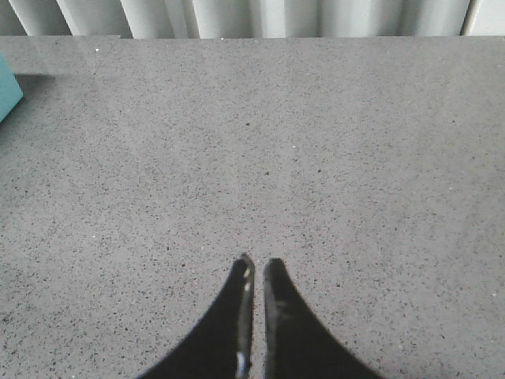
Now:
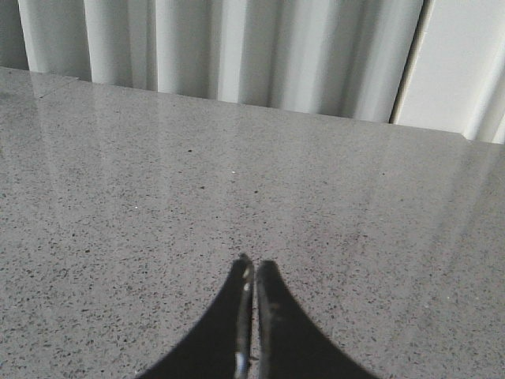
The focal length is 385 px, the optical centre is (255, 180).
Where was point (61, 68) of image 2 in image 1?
[101, 28]
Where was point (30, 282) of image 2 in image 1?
[147, 303]
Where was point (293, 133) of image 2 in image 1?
[351, 74]
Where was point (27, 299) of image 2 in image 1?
[149, 321]
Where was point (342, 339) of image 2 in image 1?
[413, 339]
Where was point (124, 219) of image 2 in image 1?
[205, 223]
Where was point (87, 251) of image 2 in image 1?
[183, 265]
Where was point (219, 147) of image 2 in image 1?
[276, 112]
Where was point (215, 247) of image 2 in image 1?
[289, 247]
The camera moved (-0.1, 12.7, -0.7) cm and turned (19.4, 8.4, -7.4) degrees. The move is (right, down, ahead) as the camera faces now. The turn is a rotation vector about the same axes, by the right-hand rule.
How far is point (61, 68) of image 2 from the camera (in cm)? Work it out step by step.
In image 1: (101, 28)
Lens distortion: small
Without the rotation = (101, 28) rotated by (-19.4, -8.4, 7.4) degrees = (60, 139)
Shift in y = 139 - 68 = 71 px
Pixels from centre = 139 - 180 = -41 px
Depth = (focal length * move down - pixels from centre * move ahead) / shift = (385 * 12.7 - (-41) * (-0.7)) / 71 = (4889.5 - 28.7) / 71 = 4860.8 / 71 = 68.5 cm
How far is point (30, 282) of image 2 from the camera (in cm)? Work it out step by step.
In image 1: (147, 303)
Lens distortion: small
Without the rotation = (147, 303) rotated by (-19.4, -8.4, 7.4) degrees = (25, 461)
Shift in y = 461 - 282 = 179 px
Pixels from centre = 461 - 180 = 281 px
Depth = (focal length * move down - pixels from centre * move ahead) / shift = (385 * 12.7 - 281 * (-0.7)) / 179 = (4889.5 - (-196.7)) / 179 = 5086.2 / 179 = 28.4 cm
